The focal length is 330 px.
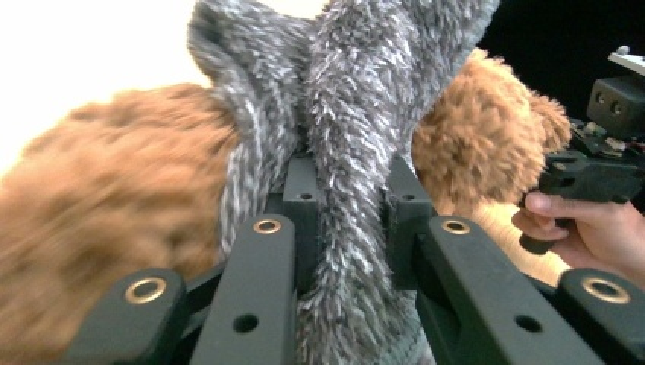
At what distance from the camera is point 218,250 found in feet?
0.320

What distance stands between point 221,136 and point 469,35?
8.7cm

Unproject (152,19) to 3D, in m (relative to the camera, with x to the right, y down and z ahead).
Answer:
(-0.163, -0.157, 0.314)

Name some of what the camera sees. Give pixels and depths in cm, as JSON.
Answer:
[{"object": "grey fuzzy cloth", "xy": [358, 152], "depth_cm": 9.1}]

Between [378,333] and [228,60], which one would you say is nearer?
[378,333]

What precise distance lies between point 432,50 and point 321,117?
0.046 meters

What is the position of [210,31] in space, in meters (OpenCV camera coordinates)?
(-0.037, -0.050, 0.109)

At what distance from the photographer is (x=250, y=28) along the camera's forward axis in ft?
0.350

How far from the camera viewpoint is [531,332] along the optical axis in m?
0.051

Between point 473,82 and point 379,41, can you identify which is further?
point 473,82

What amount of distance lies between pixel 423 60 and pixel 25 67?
263 mm

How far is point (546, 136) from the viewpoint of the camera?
0.711 feet

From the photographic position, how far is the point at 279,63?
106 mm

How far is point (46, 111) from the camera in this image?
210 millimetres

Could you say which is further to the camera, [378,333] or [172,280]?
[378,333]

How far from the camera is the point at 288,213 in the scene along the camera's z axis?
82mm

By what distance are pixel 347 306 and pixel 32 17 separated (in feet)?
1.066

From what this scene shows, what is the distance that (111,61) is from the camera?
259mm
